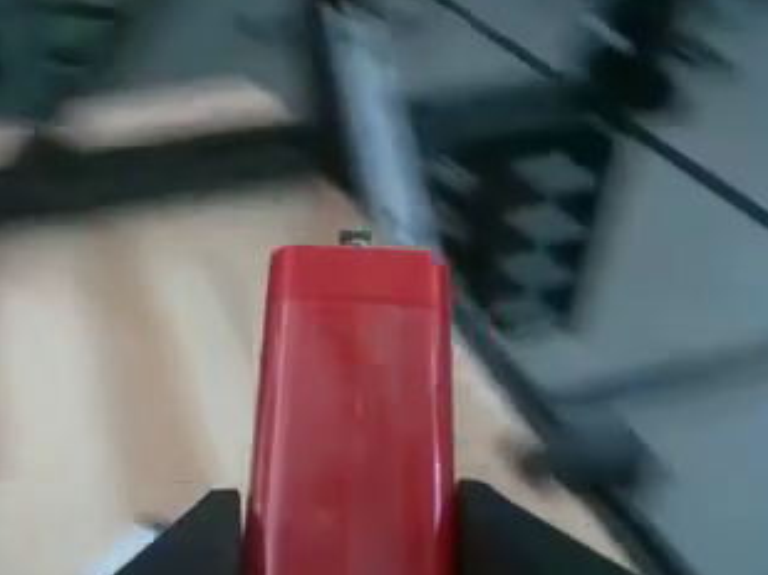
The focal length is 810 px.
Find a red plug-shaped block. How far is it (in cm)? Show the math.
Position in the image: (353, 464)
Edge pixels: (253, 465), (452, 465)
Span in the image = 452 − 253 = 199 px
Actual span ≈ 2.6 cm
Distance = focal length × actual span ÷ span in the image = 810 × 2.6 ÷ 199 = 10.6 cm
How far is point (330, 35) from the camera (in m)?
0.500
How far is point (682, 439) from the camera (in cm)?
156.9
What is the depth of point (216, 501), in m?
0.099
